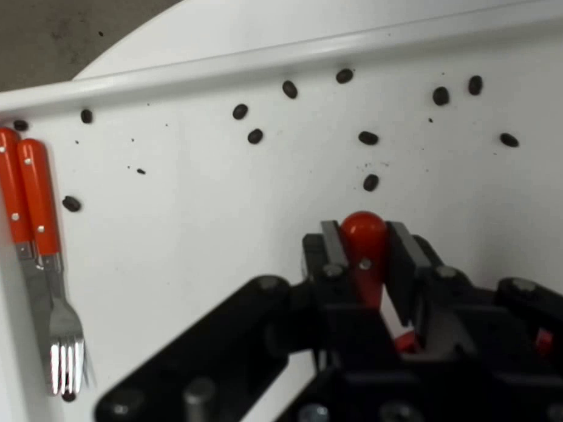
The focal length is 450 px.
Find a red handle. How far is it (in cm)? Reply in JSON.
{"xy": [33, 161], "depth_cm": 32.1}
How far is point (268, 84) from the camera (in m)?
0.298
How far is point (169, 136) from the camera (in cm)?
31.6
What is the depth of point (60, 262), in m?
0.342
